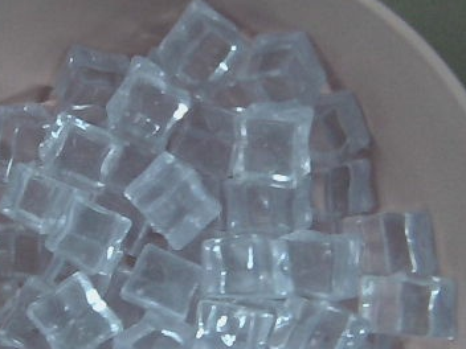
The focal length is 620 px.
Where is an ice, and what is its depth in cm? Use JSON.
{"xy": [403, 306], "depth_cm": 20.1}
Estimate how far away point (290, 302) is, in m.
0.208
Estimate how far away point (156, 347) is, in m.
0.204
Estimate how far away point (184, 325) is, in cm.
20.5
